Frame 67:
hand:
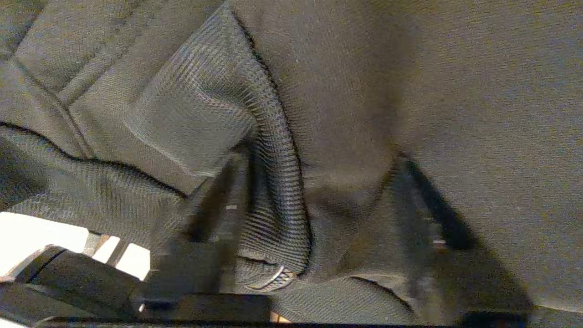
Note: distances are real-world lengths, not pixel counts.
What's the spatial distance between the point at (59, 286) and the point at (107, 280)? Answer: Approx. 51 mm.
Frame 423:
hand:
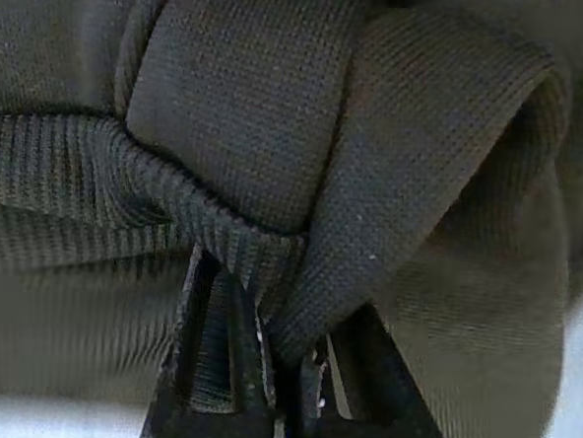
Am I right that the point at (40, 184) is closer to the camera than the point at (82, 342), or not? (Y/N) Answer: Y.
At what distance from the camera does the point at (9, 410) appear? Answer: Approx. 159 mm.
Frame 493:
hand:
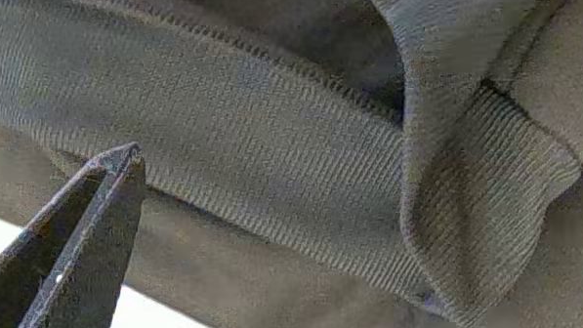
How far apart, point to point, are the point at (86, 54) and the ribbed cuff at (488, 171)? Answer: Approx. 135 mm.
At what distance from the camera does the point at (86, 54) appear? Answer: Approx. 213 mm.
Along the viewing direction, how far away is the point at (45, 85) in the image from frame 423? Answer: Approx. 117 mm.
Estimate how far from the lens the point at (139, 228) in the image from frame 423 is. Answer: Approx. 127 mm.
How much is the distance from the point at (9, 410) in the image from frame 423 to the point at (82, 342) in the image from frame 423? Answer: Approx. 35 mm.
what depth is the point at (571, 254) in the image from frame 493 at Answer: Approx. 191 mm.
